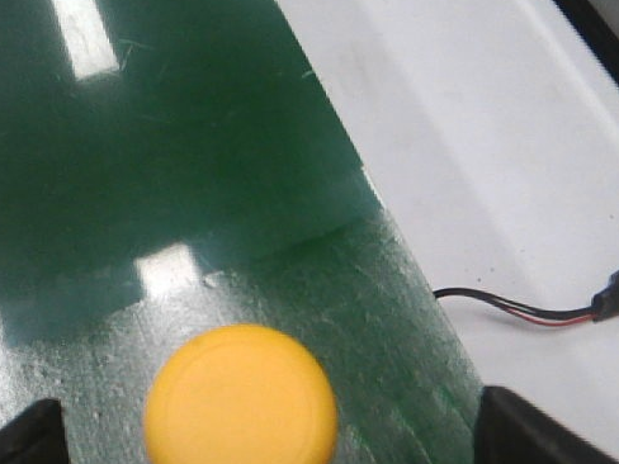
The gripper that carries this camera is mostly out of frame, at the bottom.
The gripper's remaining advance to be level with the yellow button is 1 cm.
